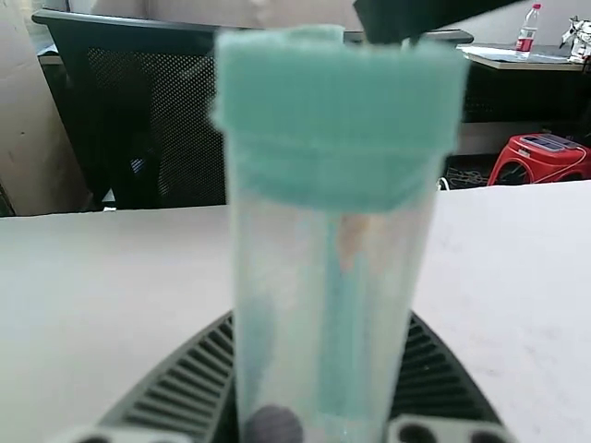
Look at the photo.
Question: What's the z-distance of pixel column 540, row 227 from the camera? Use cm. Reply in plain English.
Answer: The camera sees pixel column 540, row 227 at a depth of 40.0 cm.

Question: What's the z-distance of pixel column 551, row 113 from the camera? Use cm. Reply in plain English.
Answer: The camera sees pixel column 551, row 113 at a depth of 205.8 cm.

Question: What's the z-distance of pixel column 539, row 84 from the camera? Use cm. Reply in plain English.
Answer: The camera sees pixel column 539, row 84 at a depth of 198.1 cm.

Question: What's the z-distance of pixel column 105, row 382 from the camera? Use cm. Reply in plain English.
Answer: The camera sees pixel column 105, row 382 at a depth of 27.1 cm.

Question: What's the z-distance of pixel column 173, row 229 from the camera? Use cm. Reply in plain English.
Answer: The camera sees pixel column 173, row 229 at a depth of 43.2 cm.

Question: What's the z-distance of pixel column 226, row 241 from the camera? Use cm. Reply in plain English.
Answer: The camera sees pixel column 226, row 241 at a depth of 40.8 cm.

